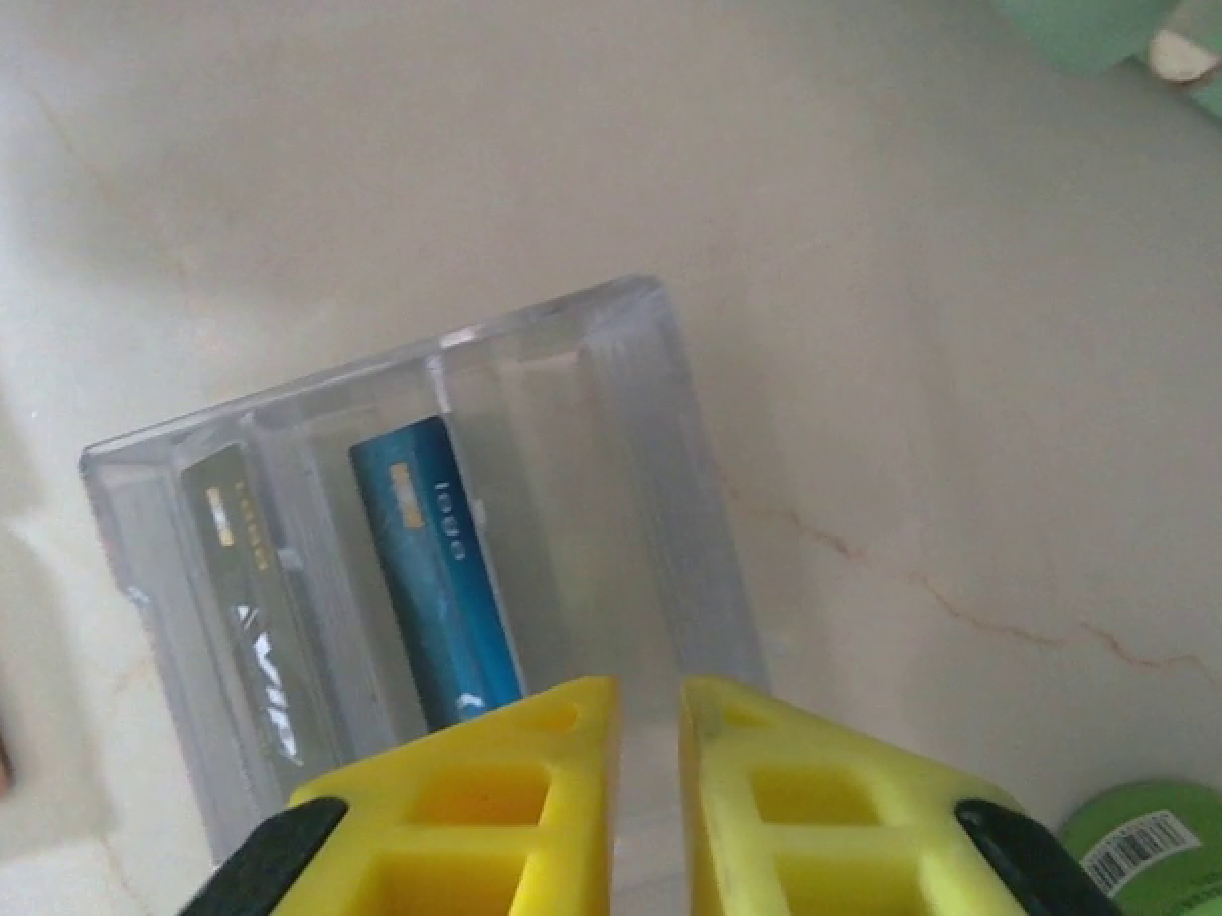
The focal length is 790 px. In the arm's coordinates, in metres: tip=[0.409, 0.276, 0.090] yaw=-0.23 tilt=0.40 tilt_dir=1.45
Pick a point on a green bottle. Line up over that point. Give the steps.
Green bottle: at (1164, 846)
Going straight down, the gripper lands at: (666, 571)
Gap right in the picture ≈ 0.091 m
Gap up in the picture ≈ -0.045 m
Picture right, in the arm's axes = (cos(yaw), sin(yaw)) = (cos(-0.23), sin(-0.23)) = (0.974, -0.228)
Picture up, in the arm's axes = (-sin(yaw), cos(yaw)) = (0.228, 0.974)
Move = gap right × picture right + gap up × picture up = 0.091 × (0.974, -0.228) + (-0.045) × (0.228, 0.974) = (0.078, -0.065) m
Goal = tip + move = (0.409, 0.276) + (0.078, -0.065) = (0.487, 0.211) m
Distance to move = √(0.078² + (-0.065)²) = 0.102 m
Lined up to begin with (within 0.02 m)? 0.102 ≥ 0.02, so no
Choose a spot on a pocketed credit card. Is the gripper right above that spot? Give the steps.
Pocketed credit card: at (274, 633)
Going straight down, the gripper lands at: (666, 571)
Gap right in the picture ≈ -0.067 m
Gap up in the picture ≈ -0.003 m
Picture right, in the arm's axes = (cos(yaw), sin(yaw)) = (cos(-0.23), sin(-0.23)) = (0.974, -0.228)
Picture up, in the arm's axes = (-sin(yaw), cos(yaw)) = (0.228, 0.974)
Move = gap right × picture right + gap up × picture up = -0.067 × (0.974, -0.228) + (-0.003) × (0.228, 0.974) = (-0.066, 0.012) m
Goal = tip + move = (0.409, 0.276) + (-0.066, 0.012) = (0.343, 0.288) m
Distance to move = √((-0.066)² + 0.012²) = 0.067 m
Lined up (within 0.02 m)? 0.067 ≥ 0.02, so no
